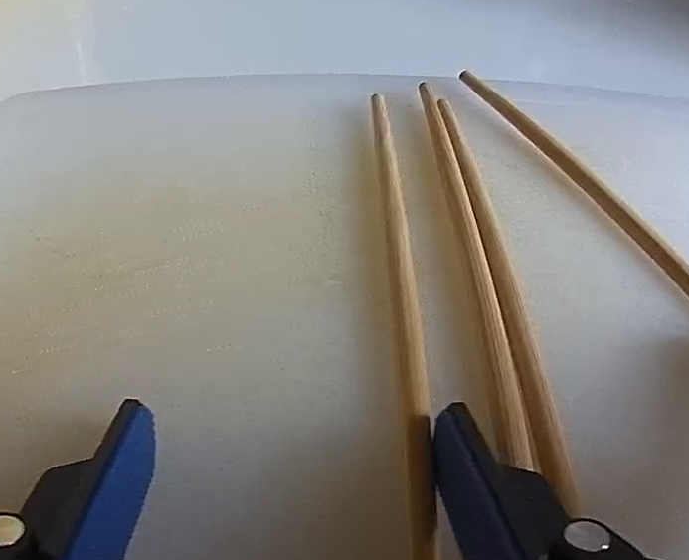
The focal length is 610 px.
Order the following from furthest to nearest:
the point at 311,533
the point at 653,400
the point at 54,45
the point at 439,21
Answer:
the point at 439,21, the point at 54,45, the point at 653,400, the point at 311,533

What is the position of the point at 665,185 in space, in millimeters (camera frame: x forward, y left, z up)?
(193, -114, 32)

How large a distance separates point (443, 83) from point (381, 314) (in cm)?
10.7

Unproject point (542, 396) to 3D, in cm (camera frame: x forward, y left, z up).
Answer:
(13.6, -4.6, -2.7)

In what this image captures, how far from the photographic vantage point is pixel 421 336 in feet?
0.482

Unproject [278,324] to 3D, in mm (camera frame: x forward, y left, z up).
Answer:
(147, 16, -11)

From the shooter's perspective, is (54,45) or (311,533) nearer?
(311,533)

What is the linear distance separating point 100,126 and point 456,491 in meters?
0.159

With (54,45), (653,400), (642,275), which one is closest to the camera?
(653,400)

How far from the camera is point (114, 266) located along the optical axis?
0.154 m

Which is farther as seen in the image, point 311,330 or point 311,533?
point 311,330

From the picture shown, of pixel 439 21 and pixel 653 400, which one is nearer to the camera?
pixel 653 400

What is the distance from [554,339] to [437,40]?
0.162 meters

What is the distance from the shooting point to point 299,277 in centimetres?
15.6

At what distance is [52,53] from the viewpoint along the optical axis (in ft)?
0.763

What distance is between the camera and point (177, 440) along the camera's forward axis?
0.127 metres

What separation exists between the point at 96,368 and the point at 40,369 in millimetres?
15

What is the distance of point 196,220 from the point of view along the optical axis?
165 mm

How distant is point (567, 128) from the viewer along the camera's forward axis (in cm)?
20.5

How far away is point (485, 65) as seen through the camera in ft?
0.806

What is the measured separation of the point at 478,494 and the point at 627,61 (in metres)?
0.256

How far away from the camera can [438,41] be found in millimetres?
255

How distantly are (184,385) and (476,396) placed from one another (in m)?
0.068
